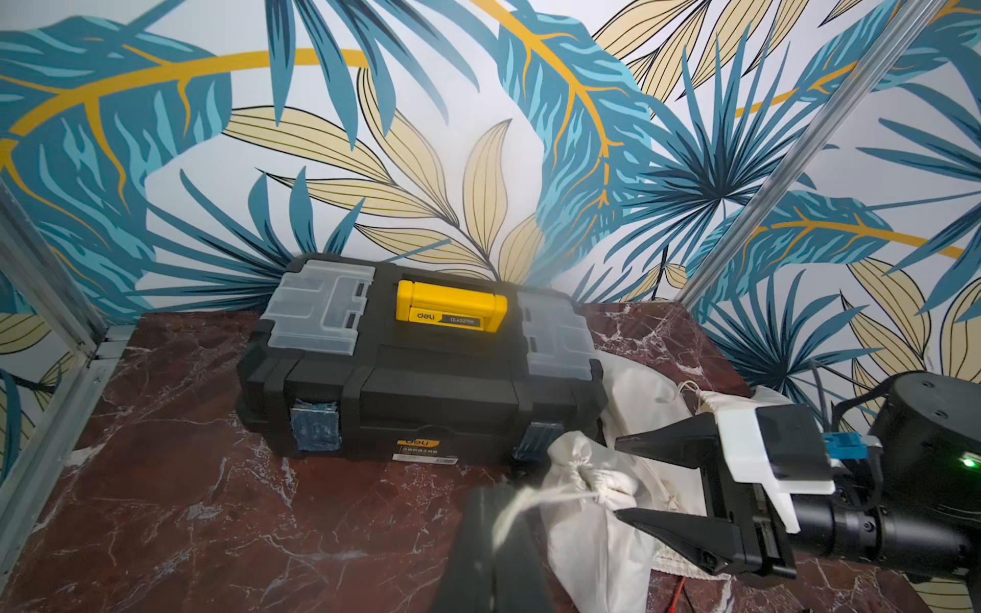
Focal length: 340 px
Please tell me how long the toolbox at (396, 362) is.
38.8 centimetres
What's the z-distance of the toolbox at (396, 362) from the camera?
36.2 centimetres
